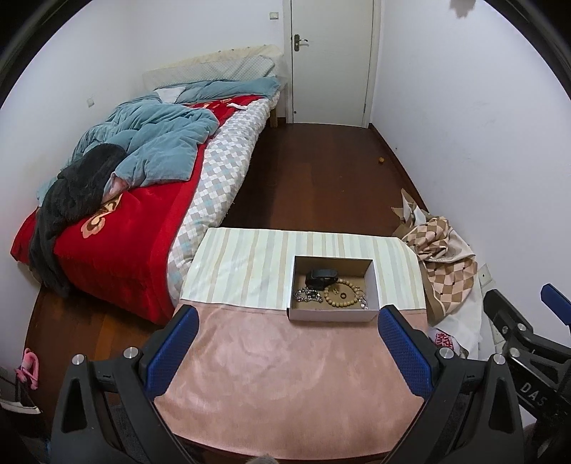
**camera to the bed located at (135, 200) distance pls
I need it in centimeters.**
~60.8 cm

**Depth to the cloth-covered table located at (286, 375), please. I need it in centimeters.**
~35.9 cm

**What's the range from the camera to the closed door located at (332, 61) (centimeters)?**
~153.7 cm

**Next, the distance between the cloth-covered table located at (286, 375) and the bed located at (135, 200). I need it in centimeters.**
~69.4 cm

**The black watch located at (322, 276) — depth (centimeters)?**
~43.7 cm

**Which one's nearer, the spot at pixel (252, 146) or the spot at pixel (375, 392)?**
the spot at pixel (375, 392)

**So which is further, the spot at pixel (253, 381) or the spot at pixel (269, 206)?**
the spot at pixel (269, 206)

